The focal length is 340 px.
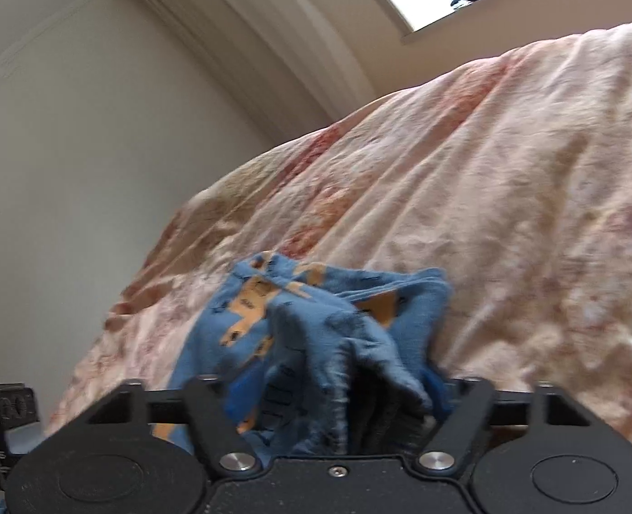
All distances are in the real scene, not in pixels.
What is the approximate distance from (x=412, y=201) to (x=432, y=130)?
9.3 centimetres

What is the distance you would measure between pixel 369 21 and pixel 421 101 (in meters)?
1.429

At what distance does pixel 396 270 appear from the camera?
0.195 metres

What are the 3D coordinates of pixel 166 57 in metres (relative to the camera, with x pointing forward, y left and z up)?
(1.972, 1.096, 1.451)

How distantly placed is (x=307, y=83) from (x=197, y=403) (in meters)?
1.989

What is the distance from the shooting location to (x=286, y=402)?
13.6 centimetres

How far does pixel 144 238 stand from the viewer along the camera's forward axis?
1946 millimetres

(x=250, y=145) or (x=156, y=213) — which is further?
(x=250, y=145)

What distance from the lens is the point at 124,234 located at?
6.154 feet

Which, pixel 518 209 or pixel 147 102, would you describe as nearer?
pixel 518 209

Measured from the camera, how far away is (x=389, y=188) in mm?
266

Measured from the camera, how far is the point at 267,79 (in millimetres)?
1892

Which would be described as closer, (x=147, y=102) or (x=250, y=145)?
(x=147, y=102)

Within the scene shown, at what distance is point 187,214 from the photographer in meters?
0.742

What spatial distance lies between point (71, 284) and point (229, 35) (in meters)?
1.772

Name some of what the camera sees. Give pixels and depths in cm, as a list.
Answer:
- pants (334, 332): 12.4 cm
- bare wall (61, 173): 164.2 cm
- bedspread (538, 204): 14.4 cm

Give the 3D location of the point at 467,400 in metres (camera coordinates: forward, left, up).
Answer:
(0.076, -0.039, -0.037)

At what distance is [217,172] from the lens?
2210 mm
